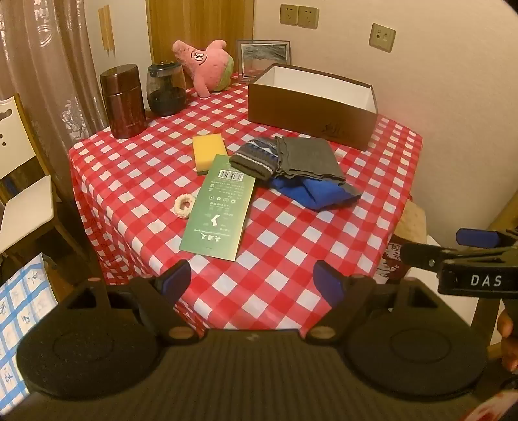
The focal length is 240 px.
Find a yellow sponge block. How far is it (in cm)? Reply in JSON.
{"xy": [208, 152], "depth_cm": 50.1}
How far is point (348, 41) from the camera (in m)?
0.66
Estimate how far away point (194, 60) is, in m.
0.68
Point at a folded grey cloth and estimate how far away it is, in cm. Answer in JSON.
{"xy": [307, 159], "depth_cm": 47.5}
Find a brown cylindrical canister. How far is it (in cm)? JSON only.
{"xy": [123, 100], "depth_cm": 51.9}
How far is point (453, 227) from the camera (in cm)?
75.0
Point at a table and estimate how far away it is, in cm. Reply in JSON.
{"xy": [291, 240], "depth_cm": 39.5}
